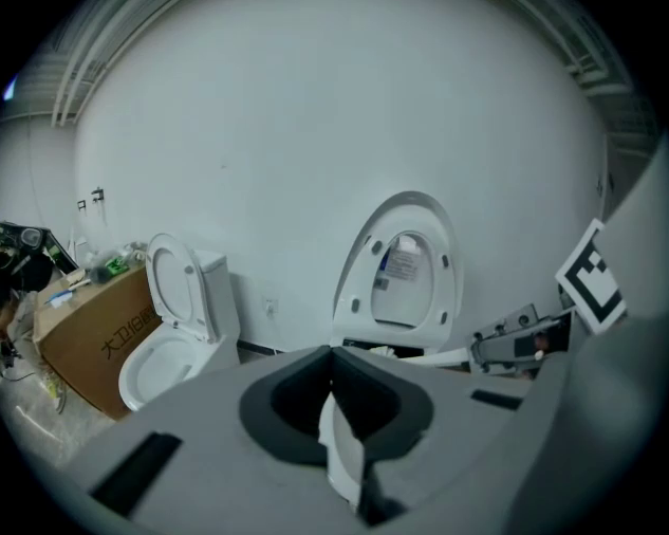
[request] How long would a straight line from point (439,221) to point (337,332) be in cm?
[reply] That's roughly 50 cm.
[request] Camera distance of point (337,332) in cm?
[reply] Looks like 47 cm.
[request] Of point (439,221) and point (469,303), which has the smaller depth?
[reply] Point (439,221), I think.
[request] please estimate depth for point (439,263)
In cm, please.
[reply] Somewhere near 45 cm.
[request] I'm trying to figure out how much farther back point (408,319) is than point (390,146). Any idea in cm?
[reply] Point (408,319) sits 10 cm further back.
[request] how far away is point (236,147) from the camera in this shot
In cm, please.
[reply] The depth is 46 cm.
